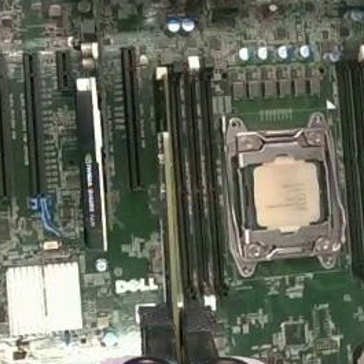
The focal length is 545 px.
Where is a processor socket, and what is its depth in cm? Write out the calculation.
Location: (282, 193)
Opposite edges: (282, 130), (287, 258)
Span in pixels = √((287 − 282)² + (258 − 130)²) = 128 px
Physical span ≈ 8.3 cm
Distance = focal length × physical span / span in pixels = 545 × 8.3 / 128 = 35.3 cm
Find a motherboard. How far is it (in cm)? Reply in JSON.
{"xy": [50, 199], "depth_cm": 33.5}
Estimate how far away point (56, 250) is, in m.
0.339
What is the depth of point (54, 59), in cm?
34.5
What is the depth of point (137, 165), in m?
0.342
